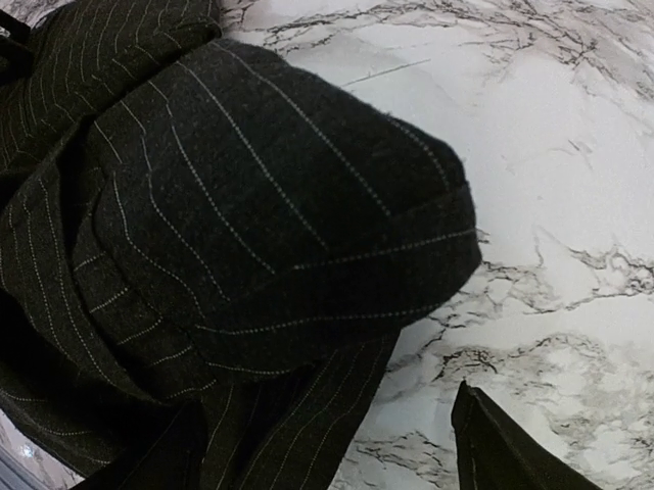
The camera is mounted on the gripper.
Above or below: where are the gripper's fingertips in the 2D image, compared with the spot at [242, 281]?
below
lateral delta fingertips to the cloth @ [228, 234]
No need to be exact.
2 cm left
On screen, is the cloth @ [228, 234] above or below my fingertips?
above
